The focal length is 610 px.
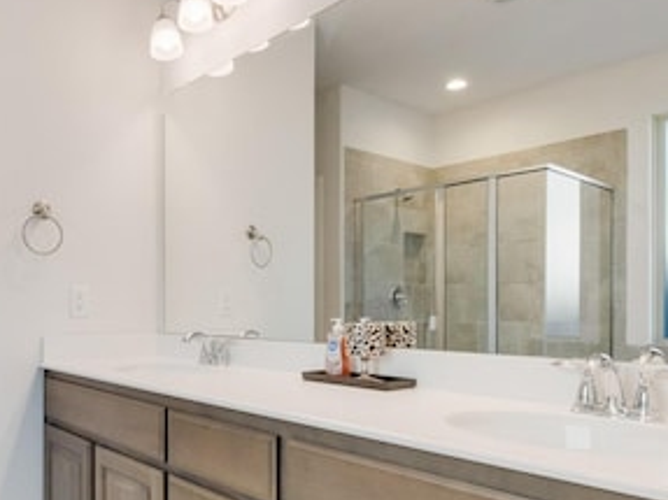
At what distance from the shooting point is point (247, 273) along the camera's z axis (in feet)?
7.06

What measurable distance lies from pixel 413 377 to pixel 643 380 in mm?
539

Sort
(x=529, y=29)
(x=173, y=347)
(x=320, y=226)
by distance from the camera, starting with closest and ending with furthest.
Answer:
(x=529, y=29), (x=320, y=226), (x=173, y=347)

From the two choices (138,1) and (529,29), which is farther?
(138,1)

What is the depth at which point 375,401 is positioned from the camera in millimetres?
1405

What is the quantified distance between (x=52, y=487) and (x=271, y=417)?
1.20m

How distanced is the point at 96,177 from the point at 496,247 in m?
1.49

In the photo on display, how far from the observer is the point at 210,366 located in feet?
6.94

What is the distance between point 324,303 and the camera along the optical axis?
1.91 m

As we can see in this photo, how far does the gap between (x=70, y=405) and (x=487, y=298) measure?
4.24 ft

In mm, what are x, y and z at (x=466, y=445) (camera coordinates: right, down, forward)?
(188, 296, 948)

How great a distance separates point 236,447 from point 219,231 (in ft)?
3.69

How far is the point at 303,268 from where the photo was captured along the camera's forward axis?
78.1 inches

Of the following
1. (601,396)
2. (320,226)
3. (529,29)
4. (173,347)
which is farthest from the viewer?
(173,347)

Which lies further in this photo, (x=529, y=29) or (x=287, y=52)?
(x=287, y=52)

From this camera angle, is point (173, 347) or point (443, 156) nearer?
point (443, 156)

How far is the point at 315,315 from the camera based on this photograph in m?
1.92

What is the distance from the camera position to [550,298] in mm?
1479

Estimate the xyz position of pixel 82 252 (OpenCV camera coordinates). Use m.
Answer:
(-0.96, 0.01, 2.20)

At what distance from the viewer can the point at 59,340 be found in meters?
2.07

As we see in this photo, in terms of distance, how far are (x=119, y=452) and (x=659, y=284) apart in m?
1.34

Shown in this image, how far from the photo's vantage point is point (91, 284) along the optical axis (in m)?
2.21

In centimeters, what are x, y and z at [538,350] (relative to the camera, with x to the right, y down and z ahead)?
(44, 23, 147)
